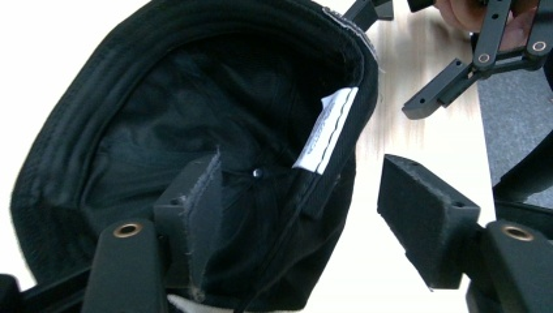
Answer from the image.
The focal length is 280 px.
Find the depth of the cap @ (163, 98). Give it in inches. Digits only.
8.1
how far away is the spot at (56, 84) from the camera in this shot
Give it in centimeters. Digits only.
24.7
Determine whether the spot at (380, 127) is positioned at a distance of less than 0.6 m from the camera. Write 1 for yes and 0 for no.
1
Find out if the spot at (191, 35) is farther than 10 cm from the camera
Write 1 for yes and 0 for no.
1
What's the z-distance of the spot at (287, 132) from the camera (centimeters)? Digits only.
20.6
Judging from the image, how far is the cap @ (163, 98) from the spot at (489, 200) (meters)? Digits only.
0.249
